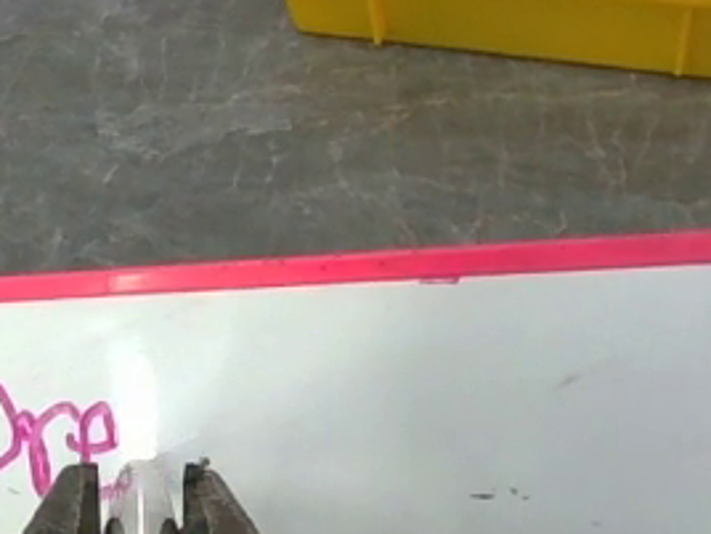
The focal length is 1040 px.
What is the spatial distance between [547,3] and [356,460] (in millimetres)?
284

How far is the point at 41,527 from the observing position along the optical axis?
0.373 feet

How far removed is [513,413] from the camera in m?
0.195

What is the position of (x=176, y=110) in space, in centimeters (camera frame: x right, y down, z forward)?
(-8.6, -7.4, 49.5)

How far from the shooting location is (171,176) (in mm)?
472

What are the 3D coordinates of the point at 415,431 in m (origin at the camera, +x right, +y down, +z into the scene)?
(0.011, 0.031, 0.199)

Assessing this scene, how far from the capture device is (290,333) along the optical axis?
8.07 inches

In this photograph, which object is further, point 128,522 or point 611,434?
point 611,434

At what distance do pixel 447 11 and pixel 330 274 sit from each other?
28.1 centimetres

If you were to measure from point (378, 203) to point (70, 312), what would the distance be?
0.794 ft

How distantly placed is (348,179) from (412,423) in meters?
0.264

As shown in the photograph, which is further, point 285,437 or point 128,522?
point 285,437

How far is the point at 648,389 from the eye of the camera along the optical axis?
0.191 meters

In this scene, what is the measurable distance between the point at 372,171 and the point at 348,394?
0.261 metres

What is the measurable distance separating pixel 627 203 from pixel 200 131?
0.188 meters

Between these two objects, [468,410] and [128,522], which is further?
[468,410]

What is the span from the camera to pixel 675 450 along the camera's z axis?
19.0cm

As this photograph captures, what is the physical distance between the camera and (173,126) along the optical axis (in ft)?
1.608

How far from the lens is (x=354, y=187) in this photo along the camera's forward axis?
0.451 metres

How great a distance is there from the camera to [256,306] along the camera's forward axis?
207 mm

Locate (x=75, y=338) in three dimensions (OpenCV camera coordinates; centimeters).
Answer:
(-5.9, 1.5, 21.5)
